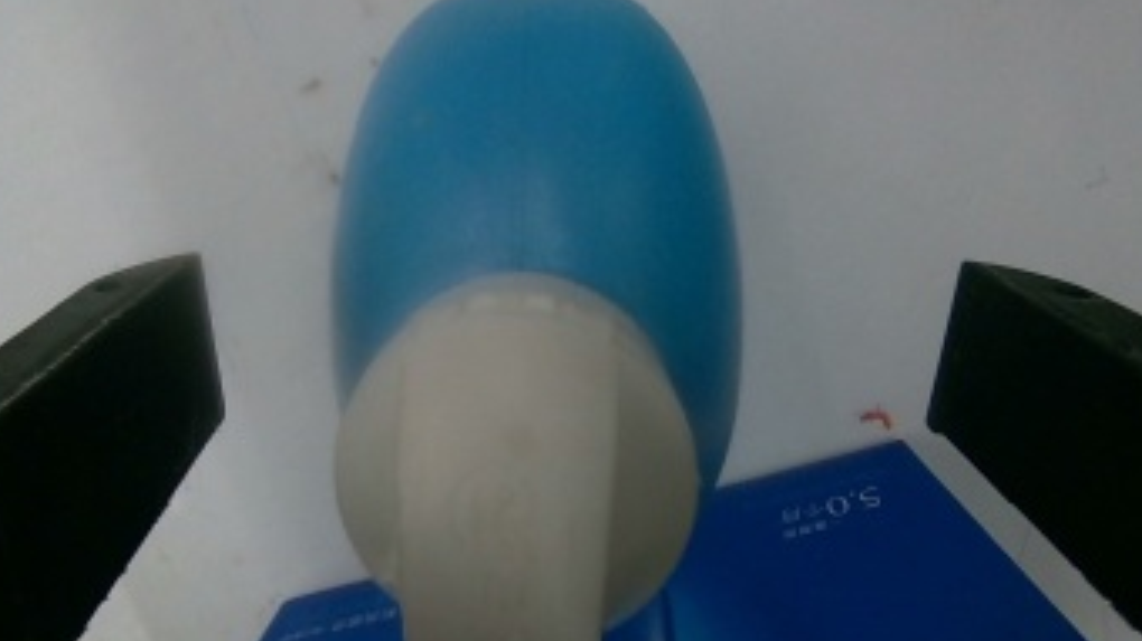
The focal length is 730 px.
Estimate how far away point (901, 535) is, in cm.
20.9
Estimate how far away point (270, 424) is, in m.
0.277
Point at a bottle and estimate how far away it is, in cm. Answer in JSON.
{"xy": [539, 253], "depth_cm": 7.5}
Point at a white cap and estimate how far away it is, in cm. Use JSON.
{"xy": [518, 464], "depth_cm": 5.7}
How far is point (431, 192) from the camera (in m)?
0.082
